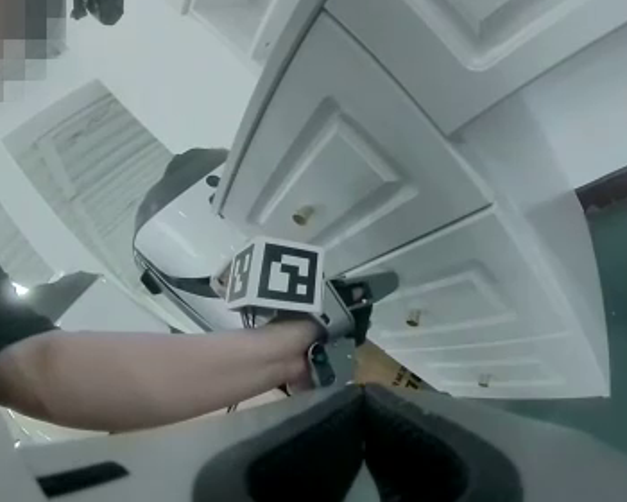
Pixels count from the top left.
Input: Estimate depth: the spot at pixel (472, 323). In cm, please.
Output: It's 34.0 cm away.
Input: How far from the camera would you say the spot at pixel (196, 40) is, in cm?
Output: Looks like 93.0 cm.
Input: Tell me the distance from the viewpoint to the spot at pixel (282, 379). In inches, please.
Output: Close to 9.7 in.
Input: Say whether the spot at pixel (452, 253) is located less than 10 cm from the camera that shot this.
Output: No
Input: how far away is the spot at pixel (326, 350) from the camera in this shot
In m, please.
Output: Somewhere near 0.250 m.
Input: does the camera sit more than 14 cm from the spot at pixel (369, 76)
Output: Yes
